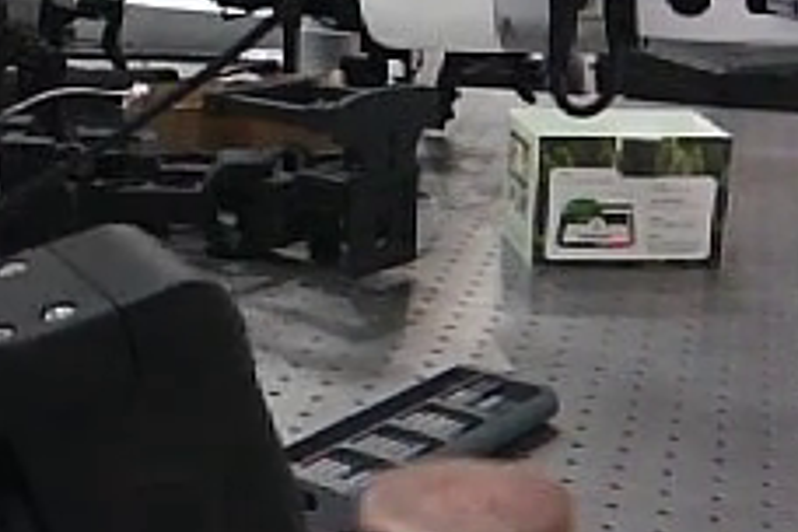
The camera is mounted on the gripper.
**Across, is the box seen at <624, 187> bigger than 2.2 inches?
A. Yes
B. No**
A. Yes

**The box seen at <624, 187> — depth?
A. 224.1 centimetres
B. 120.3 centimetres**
B. 120.3 centimetres

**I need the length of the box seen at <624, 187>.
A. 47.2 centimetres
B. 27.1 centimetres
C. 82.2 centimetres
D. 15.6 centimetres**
D. 15.6 centimetres

